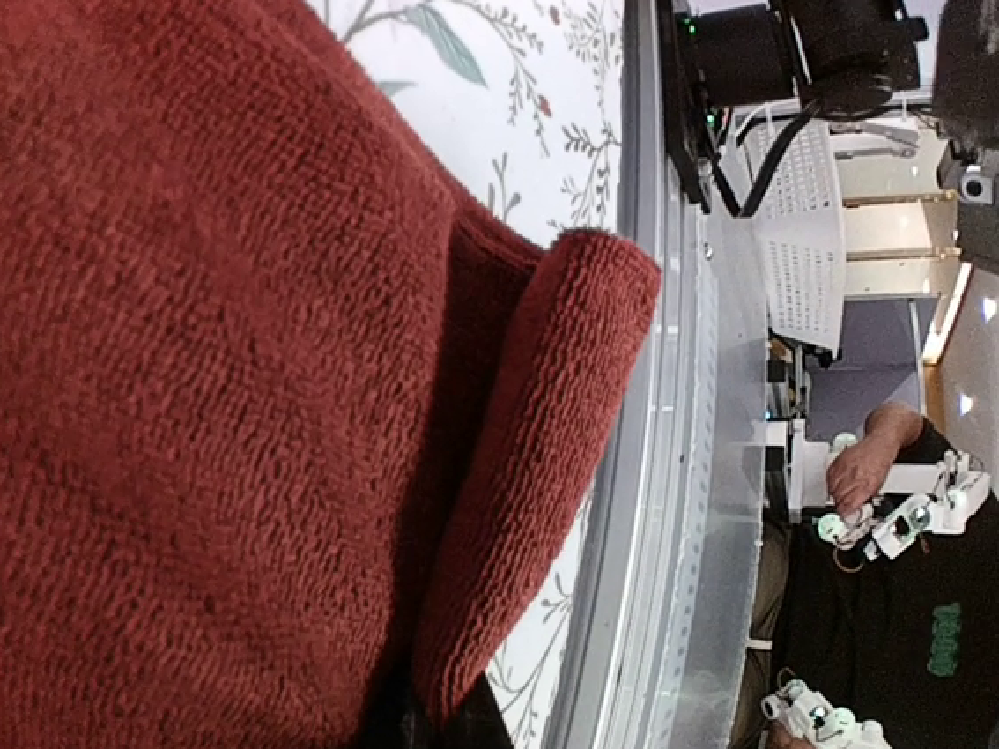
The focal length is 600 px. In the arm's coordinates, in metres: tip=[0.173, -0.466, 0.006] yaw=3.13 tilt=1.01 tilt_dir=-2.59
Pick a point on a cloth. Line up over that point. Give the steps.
Cloth: at (245, 420)
Spot straight below the gripper: (435, 690)
Gap right in the image ≈ -0.039 m
Gap up in the image ≈ 0.048 m
Image right, in the arm's axes = (cos(yaw), sin(yaw)) = (cos(3.13), sin(3.13)) = (-1.000, 0.012)
Image up, in the arm's axes = (-sin(yaw), cos(yaw)) = (-0.012, -1.000)
Move = gap right × image right + gap up × image up = -0.039 × (-1.000, 0.012) + 0.048 × (-0.012, -1.000) = (0.038, -0.048) m
Goal = tip + move = (0.173, -0.466) + (0.038, -0.048) = (0.211, -0.514) m
Distance to move = √(0.038² + (-0.048)²) = 0.061 m
Lined up before moving (within 0.02 m)? 0.061 ≥ 0.02, so no
